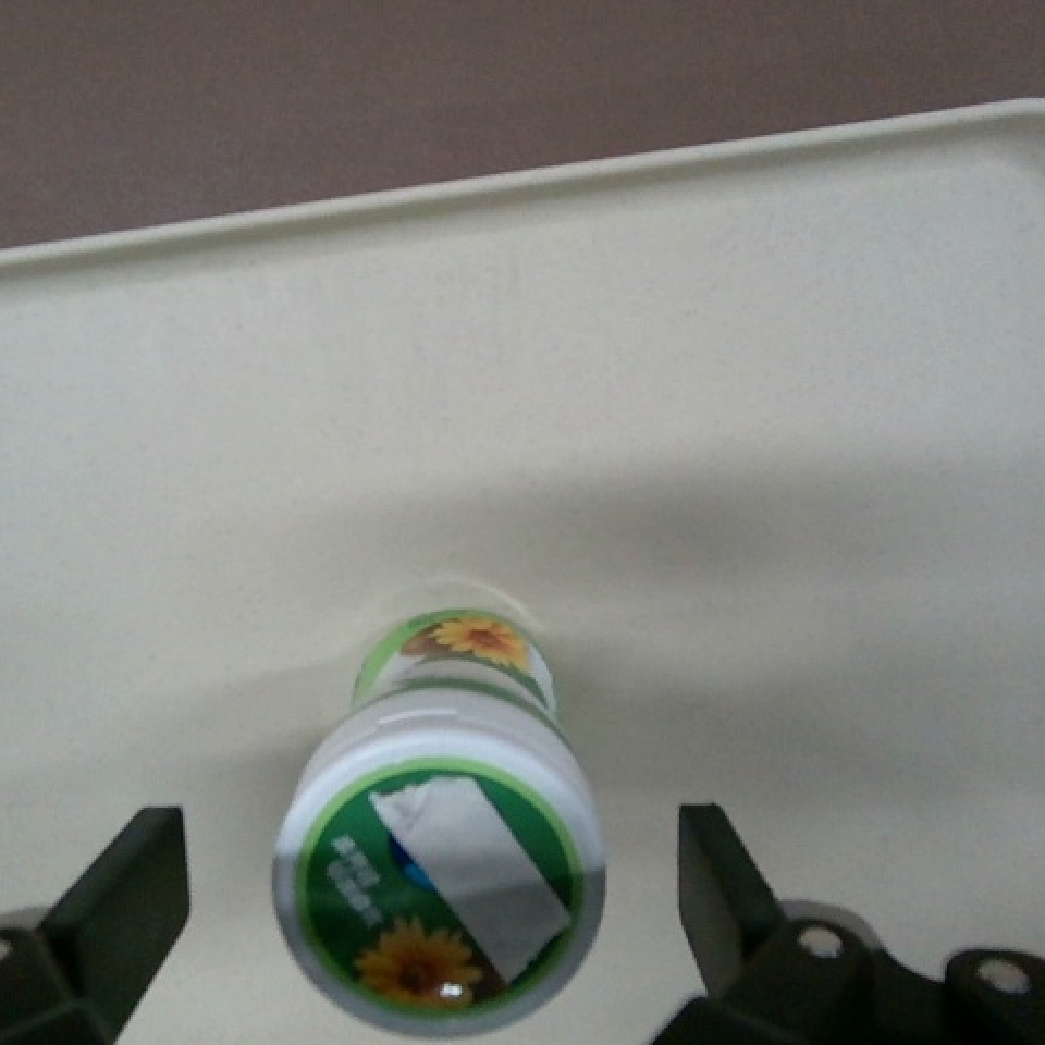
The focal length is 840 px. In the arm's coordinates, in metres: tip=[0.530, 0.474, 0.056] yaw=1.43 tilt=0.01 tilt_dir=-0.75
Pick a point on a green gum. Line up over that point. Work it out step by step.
Green gum: pixel (443, 874)
Spot straight below the gripper: (436, 811)
Error right in the image ≈ 0.003 m
Error up in the image ≈ 0.002 m
Image right, in the arm's axes = (cos(yaw), sin(yaw)) = (cos(1.43), sin(1.43)) = (0.140, 0.990)
Image up, in the arm's axes = (-sin(yaw), cos(yaw)) = (-0.990, 0.140)
Move = error right × image right + error up × image up = 0.003 × (0.140, 0.990) + 0.002 × (-0.990, 0.140) = (-0.002, 0.003) m
New position = tip + move = (0.530, 0.474) + (-0.002, 0.003) = (0.528, 0.477) m
Distance to move = √((-0.002)² + 0.003²) = 0.004 m
Lined up before the move (within 0.02 m)? 0.004 < 0.02, so yes
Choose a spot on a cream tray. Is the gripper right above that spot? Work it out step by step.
Cream tray: pixel (826, 438)
Spot straight below the gripper: (436, 811)
Error right in the image ≈ 0.095 m
Error up in the image ≈ 0.065 m
Image right, in the arm's axes = (cos(yaw), sin(yaw)) = (cos(1.43), sin(1.43)) = (0.140, 0.990)
Image up, in the arm's axes = (-sin(yaw), cos(yaw)) = (-0.990, 0.140)
Move = error right × image right + error up × image up = 0.095 × (0.140, 0.990) + 0.065 × (-0.990, 0.140) = (-0.051, 0.103) m
New position = tip + move = (0.530, 0.474) + (-0.051, 0.103) = (0.479, 0.577) m
Distance to move = √((-0.051)² + 0.103²) = 0.115 m
Lined up (within 0.02 m)? 0.115 ≥ 0.02, so no
